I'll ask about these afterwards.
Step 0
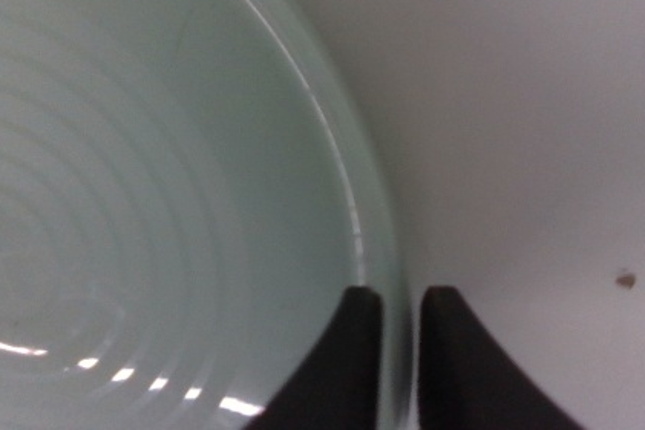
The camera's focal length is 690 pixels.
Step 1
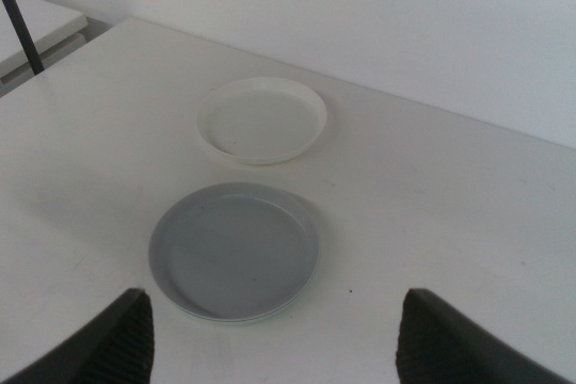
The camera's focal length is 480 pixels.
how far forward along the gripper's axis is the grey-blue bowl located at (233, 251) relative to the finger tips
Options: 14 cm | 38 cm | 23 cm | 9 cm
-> 38 cm
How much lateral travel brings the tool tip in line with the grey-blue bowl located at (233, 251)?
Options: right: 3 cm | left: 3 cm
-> left: 3 cm
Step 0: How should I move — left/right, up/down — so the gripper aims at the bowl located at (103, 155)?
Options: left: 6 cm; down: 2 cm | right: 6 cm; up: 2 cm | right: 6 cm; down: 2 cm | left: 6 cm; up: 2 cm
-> left: 6 cm; up: 2 cm
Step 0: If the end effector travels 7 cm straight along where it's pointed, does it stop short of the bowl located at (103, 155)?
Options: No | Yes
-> No
